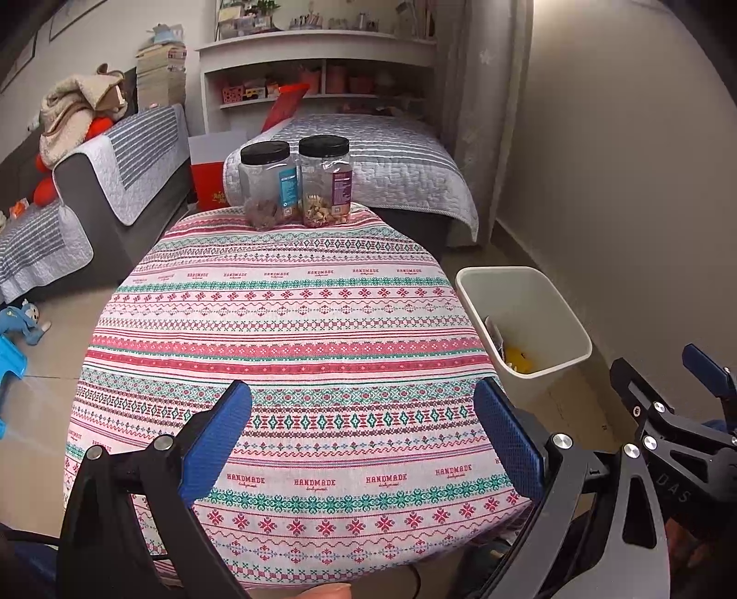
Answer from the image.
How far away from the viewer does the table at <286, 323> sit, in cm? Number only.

37.4

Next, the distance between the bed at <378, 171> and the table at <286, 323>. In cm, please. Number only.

38.8

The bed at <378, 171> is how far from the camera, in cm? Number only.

56.1

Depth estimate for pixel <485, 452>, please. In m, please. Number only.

0.261

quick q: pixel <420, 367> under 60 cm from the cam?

yes

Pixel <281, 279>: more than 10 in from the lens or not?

yes

